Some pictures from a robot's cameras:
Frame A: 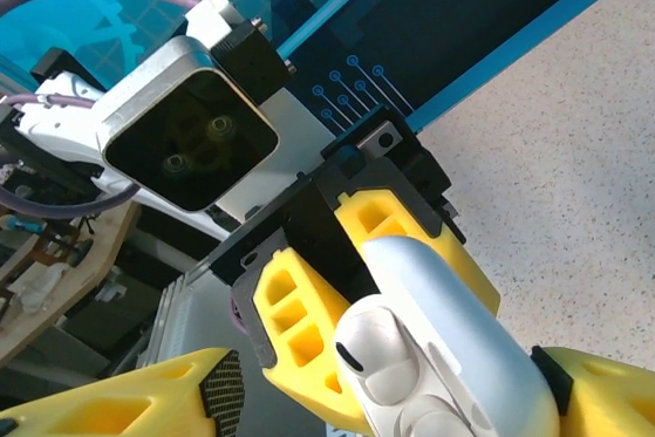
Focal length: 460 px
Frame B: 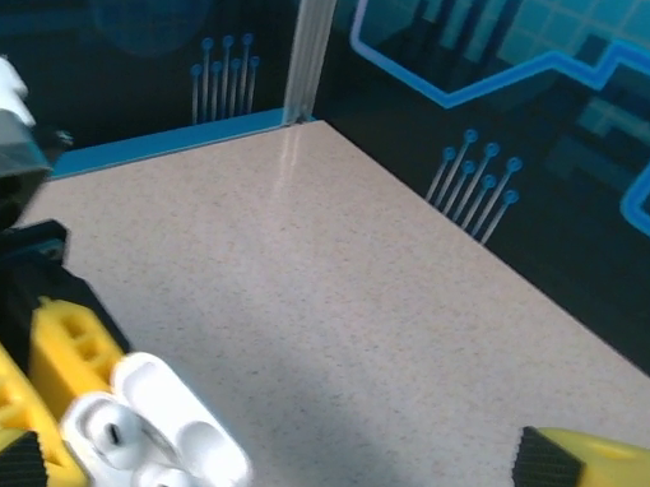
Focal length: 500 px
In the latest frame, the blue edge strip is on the left.
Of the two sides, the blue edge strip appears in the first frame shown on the right.
